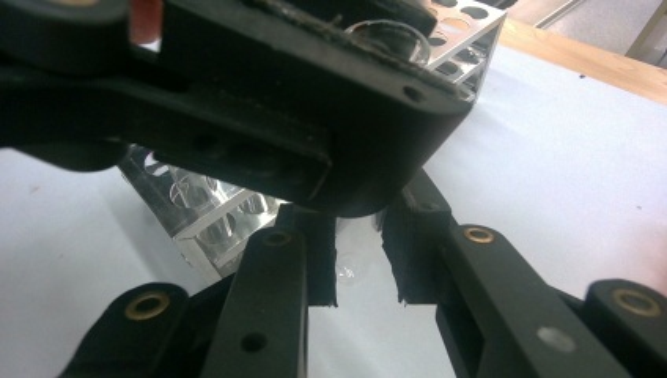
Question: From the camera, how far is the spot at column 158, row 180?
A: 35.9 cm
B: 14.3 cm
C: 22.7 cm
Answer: B

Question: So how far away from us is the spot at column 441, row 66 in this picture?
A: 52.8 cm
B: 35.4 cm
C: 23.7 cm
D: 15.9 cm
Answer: C

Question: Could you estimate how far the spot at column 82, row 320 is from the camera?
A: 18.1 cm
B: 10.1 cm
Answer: A

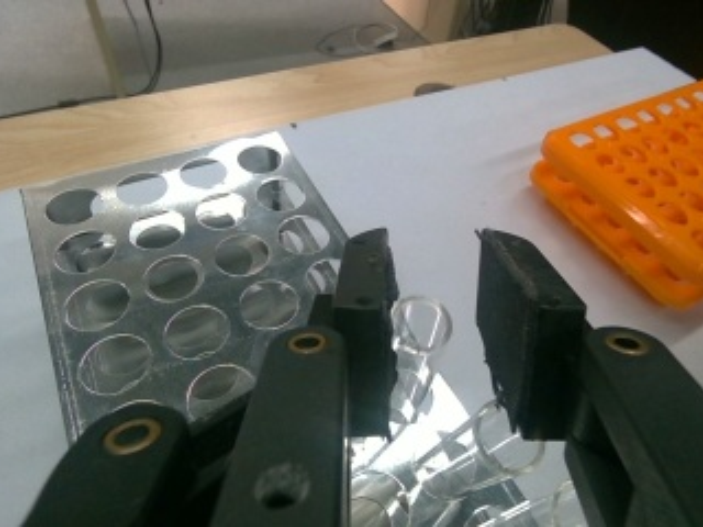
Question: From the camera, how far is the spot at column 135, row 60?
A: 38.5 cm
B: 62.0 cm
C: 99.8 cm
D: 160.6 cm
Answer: D

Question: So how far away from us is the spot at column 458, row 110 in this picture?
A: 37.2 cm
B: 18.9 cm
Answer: A

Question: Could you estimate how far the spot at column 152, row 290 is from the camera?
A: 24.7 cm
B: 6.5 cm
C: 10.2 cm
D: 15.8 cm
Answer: D

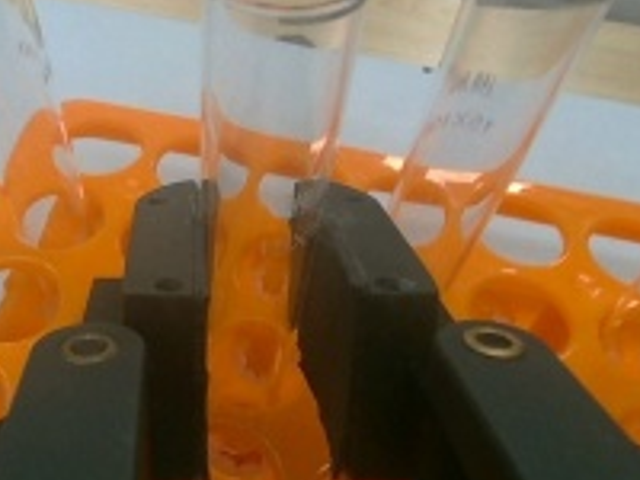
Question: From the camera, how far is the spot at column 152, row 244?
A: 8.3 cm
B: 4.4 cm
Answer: A

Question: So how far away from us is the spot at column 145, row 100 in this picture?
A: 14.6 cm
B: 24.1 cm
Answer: B

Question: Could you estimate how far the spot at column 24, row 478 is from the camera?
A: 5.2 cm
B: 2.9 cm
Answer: A

